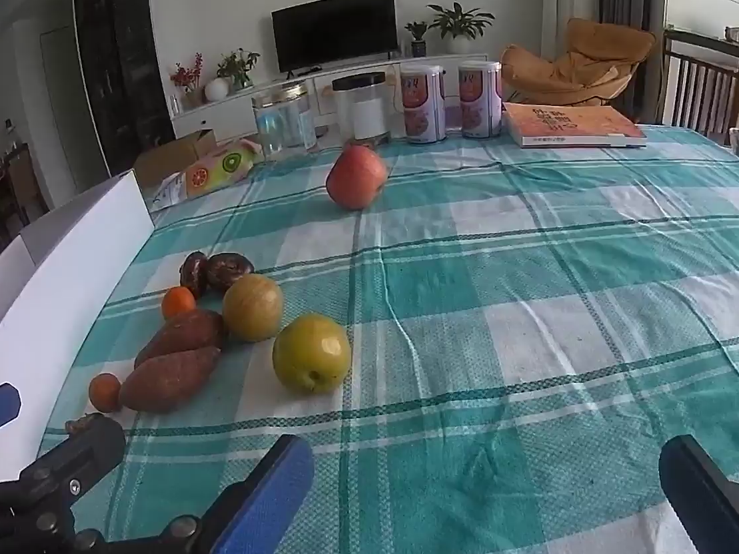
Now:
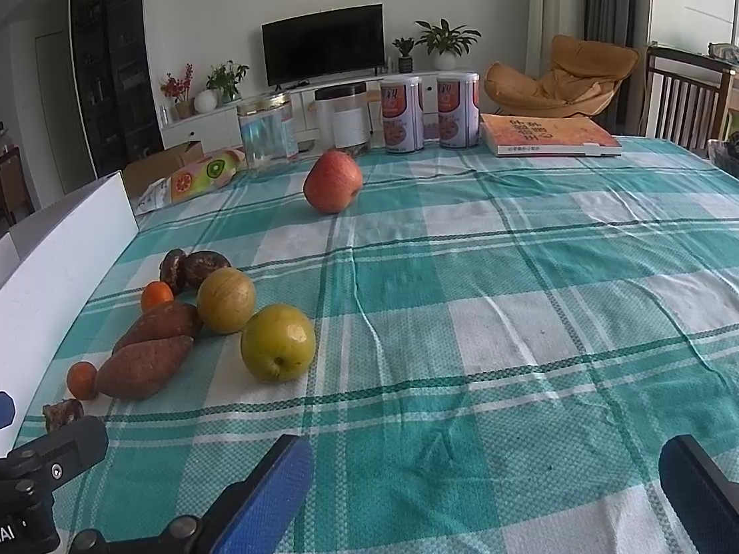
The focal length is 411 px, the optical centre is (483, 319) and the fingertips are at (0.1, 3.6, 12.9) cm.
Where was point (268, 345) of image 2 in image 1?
[302, 359]
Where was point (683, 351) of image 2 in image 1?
[717, 358]
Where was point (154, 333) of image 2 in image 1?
[179, 344]
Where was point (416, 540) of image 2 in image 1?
out of view
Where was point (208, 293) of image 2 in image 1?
[234, 301]
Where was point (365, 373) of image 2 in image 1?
[403, 384]
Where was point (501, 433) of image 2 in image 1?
[544, 447]
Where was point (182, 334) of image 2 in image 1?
[209, 345]
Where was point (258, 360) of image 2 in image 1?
[292, 374]
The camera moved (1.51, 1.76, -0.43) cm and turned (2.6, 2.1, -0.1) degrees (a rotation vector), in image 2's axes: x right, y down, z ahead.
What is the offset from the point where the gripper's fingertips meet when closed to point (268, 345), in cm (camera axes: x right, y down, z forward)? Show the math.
In image 1: (302, 359)
Lens distortion: large, but it mostly cancels out here
Corrected for the turn = (302, 359) rotated by (-2.6, -2.1, 0.1) degrees = (283, 378)
Disparity in y = 378 - 345 = 33 px
Pixels from centre = 378 - 319 = 59 px
Depth = (focal length · move down - pixels from centre · move ahead) / disparity = (411 · 1.76 - 59 · (-0.43)) / 33 = (723.36 - (-25.37)) / 33 = 748.73 / 33 = 22.7 cm
Right of the camera ≈ -13.2 cm
Down from the camera ≈ 1.6 cm
Offset = (right, down, depth) - fingertips = (-13.2, 1.6, 22.7) - (0.1, 3.6, 12.9) = (-13.3, -2.0, 9.8) cm
Between the fingers? no
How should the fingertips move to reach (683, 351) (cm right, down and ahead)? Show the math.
In image 1: (717, 358)
Lens distortion: too large to triangulate
Depth ≈ 26.5 cm
Right of the camera ≈ 14.0 cm
Down from the camera ≈ 2.2 cm
Offset = (right, down, depth) - fingertips = (14.0, 2.2, 26.5) - (0.1, 3.6, 12.9) = (13.9, -1.4, 13.6) cm
Between the fingers? no
